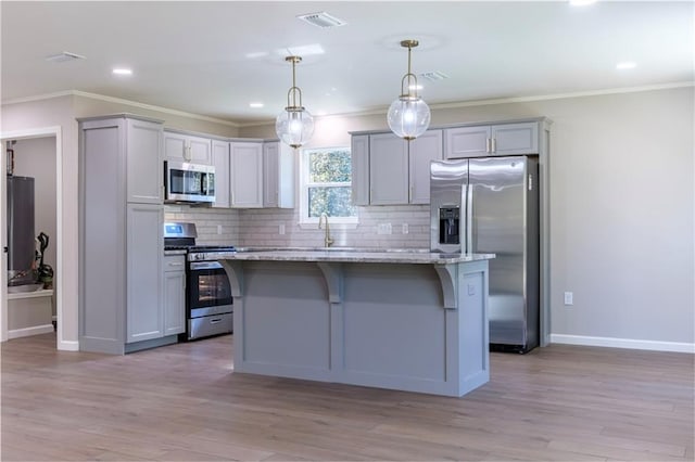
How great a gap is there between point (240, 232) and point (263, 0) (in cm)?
484

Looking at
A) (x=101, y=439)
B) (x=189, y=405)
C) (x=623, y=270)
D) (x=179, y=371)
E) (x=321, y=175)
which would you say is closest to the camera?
(x=101, y=439)

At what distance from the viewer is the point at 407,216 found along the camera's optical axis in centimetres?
732

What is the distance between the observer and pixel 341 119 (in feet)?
25.5

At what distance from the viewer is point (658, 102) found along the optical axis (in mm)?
6195

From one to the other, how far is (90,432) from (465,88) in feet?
14.6

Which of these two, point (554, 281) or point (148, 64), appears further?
point (554, 281)

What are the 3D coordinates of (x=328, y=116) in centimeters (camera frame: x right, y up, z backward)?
(-23, 136, -785)

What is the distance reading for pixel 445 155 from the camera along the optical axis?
6766 millimetres

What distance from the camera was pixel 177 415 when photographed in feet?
13.2

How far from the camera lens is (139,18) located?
425cm

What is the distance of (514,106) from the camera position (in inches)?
269

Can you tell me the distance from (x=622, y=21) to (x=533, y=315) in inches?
117

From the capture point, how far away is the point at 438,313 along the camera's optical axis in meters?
4.48

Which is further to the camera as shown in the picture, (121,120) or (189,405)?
(121,120)

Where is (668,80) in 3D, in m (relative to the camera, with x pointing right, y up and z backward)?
(2.92, 1.37, -6.02)

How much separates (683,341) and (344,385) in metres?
3.39

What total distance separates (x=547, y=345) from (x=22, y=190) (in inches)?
244

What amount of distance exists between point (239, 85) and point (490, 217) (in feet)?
8.78

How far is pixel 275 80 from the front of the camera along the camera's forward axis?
6.02m

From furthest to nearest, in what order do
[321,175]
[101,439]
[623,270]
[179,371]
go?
[321,175] > [623,270] > [179,371] > [101,439]

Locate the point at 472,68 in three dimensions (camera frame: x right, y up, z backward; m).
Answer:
(1.06, 1.37, -5.59)

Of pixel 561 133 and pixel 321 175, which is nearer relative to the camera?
pixel 561 133
